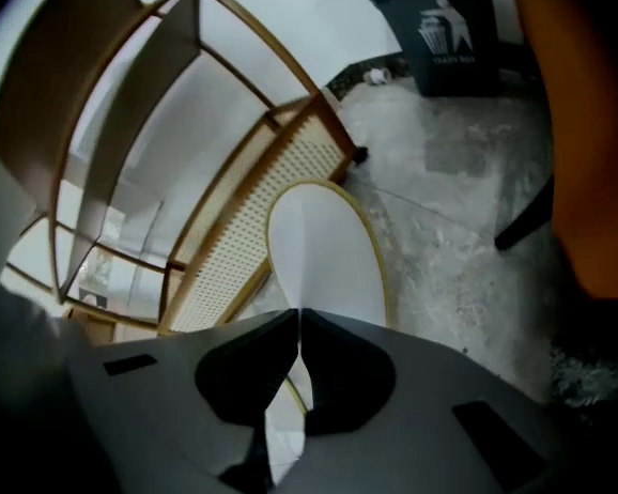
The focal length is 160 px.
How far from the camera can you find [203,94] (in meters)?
0.297

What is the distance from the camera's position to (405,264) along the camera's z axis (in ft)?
0.784

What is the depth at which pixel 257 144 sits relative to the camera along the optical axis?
44.1cm

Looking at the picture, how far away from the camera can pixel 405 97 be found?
0.337 metres

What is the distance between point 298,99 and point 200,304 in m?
0.485

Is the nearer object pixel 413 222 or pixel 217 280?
pixel 413 222

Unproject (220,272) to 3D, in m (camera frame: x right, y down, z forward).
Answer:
(-0.177, 0.053, 0.302)

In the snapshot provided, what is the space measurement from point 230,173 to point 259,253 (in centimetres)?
31.2

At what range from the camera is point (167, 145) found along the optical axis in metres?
0.326

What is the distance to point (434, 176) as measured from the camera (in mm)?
246

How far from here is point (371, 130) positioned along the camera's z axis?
1.225 ft

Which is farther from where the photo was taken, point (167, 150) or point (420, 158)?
point (167, 150)

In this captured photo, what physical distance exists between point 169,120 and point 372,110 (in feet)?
2.035

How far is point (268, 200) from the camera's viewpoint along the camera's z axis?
10.67 inches

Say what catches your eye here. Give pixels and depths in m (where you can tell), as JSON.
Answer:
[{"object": "dark bin", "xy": [447, 27]}, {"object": "cane-sided bottom tray", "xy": [268, 194], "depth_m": 0.264}]

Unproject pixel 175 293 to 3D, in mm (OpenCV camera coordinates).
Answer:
(-271, 101, 272)

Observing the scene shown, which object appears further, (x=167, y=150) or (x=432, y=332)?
(x=167, y=150)

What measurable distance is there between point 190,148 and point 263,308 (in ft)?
1.682
